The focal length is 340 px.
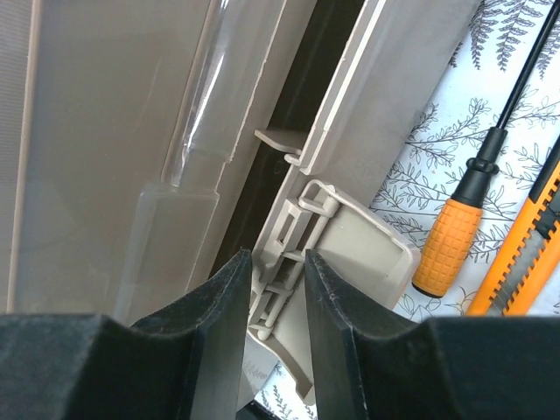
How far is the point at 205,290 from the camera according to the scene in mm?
97

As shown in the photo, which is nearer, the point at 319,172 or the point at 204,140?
the point at 319,172

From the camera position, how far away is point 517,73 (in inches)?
6.90

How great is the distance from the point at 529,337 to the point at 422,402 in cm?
1.2

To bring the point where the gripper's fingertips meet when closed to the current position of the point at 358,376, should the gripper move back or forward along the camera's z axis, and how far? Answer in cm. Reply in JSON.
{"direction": "back", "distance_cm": 9.4}

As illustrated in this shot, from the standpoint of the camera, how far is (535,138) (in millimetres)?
172

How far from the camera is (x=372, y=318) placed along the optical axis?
0.08 meters

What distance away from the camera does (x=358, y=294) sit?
0.09 metres

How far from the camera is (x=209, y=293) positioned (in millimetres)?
94

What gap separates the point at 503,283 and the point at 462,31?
13.8cm

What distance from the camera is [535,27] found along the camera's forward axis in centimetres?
17.0

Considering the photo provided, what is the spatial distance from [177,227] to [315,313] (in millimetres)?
112

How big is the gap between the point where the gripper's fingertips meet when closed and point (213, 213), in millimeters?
65

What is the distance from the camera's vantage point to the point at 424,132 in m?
0.21

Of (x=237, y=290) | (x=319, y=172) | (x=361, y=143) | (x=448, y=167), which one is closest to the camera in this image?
(x=237, y=290)

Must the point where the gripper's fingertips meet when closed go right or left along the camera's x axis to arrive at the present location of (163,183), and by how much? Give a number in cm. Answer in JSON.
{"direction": "left", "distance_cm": 5.7}

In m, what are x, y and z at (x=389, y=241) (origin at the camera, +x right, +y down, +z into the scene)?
(0.042, 0.011, 0.133)

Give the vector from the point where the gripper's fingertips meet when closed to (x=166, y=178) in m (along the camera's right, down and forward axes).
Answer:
(-0.055, -0.037, 0.022)

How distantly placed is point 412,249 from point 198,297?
0.254 ft

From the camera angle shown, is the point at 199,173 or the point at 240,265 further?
the point at 199,173

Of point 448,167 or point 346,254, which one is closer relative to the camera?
point 346,254

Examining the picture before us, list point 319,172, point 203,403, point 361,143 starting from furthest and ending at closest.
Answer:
point 361,143, point 319,172, point 203,403

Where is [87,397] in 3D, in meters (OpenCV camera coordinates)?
(-0.017, 0.016, 0.030)

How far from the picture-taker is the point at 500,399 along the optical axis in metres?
0.03

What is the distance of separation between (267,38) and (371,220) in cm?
10.1

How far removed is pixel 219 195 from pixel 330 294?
4.64 inches

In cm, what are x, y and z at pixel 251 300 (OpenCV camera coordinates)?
(-1.4, 4.1, 16.3)
